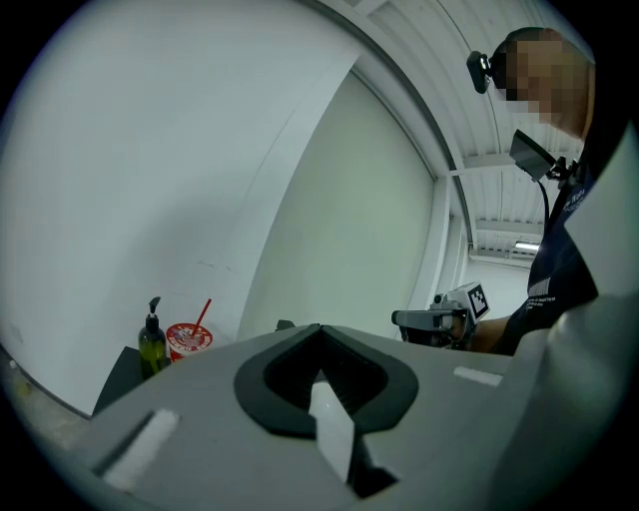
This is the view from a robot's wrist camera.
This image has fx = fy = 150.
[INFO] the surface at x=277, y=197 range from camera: 41 cm
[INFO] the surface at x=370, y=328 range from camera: 107 cm
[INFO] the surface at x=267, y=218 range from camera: 40 cm
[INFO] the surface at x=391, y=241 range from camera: 105 cm
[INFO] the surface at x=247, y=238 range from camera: 38 cm
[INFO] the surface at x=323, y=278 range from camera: 77 cm
